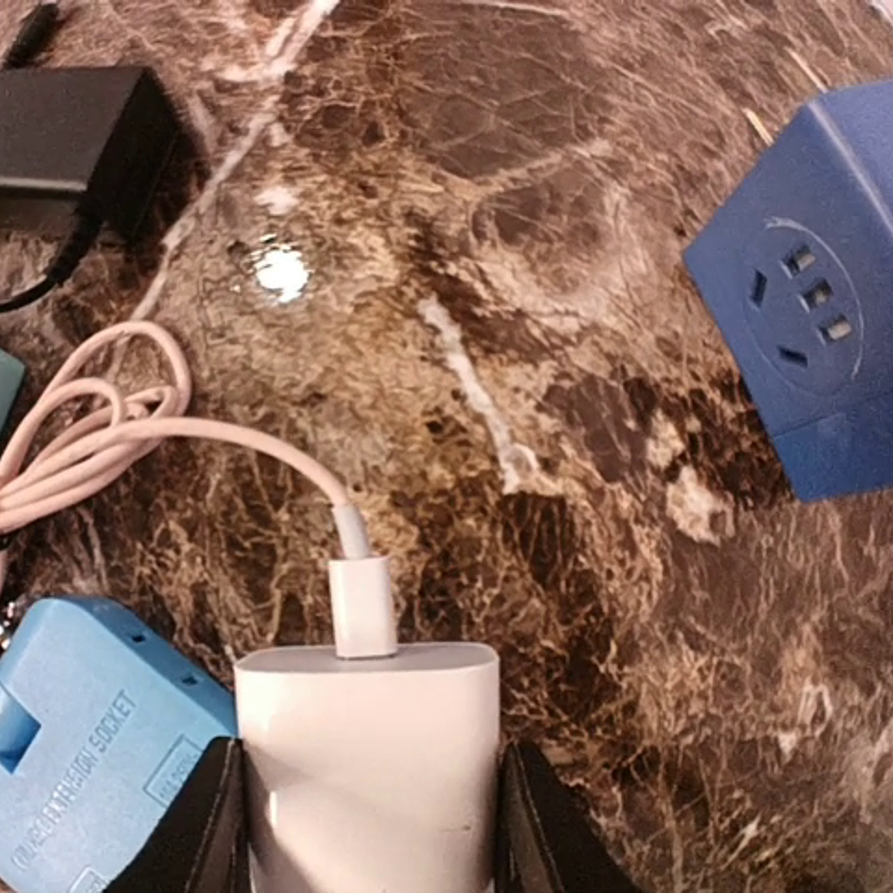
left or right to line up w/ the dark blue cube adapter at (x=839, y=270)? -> Right
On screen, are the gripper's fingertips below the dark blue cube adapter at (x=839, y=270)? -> Yes
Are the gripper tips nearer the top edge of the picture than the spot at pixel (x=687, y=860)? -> Yes
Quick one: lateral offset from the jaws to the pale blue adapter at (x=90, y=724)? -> 5.1 cm left
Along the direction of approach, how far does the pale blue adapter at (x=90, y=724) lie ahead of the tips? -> Around 0.6 cm
